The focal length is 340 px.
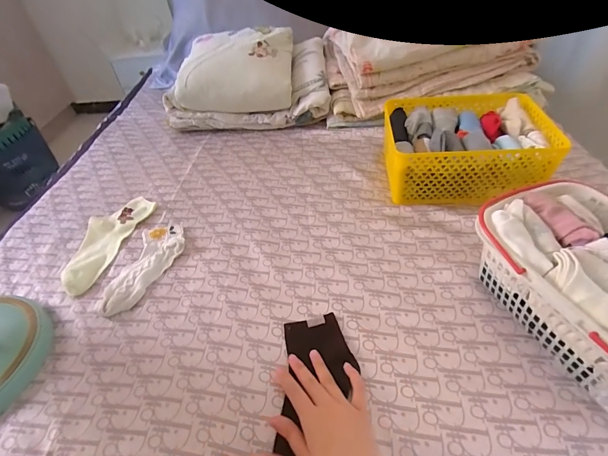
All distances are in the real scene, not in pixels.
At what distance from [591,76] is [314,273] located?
1.357 meters

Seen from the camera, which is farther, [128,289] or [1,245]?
[1,245]

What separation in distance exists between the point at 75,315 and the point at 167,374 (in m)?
0.203

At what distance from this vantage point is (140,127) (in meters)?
0.908

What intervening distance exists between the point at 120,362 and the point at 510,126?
0.747m

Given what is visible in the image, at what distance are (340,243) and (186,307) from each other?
0.265 m

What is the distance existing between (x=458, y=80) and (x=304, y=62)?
0.370 meters

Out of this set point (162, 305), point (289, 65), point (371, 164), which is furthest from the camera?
point (289, 65)

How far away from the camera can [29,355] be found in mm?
458

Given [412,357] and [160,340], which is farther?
[160,340]

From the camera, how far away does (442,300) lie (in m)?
0.480

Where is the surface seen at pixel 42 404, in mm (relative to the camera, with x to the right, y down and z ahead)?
(-330, 222, 424)

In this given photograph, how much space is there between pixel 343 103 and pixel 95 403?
72.5cm

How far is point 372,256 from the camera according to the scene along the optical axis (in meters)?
0.545

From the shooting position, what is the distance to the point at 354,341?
447mm

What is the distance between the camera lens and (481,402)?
0.386 meters

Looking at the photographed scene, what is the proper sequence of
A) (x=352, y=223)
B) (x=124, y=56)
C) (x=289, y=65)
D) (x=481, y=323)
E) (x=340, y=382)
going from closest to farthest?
(x=340, y=382), (x=481, y=323), (x=352, y=223), (x=289, y=65), (x=124, y=56)

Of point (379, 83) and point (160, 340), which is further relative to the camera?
point (379, 83)

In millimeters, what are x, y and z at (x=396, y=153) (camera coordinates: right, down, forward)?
(154, -125, 560)

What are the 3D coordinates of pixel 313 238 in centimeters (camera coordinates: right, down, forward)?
(1.7, 1.9, 58.3)

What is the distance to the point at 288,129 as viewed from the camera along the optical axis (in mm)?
846

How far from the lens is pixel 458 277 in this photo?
0.501 metres

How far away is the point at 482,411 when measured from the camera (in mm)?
379
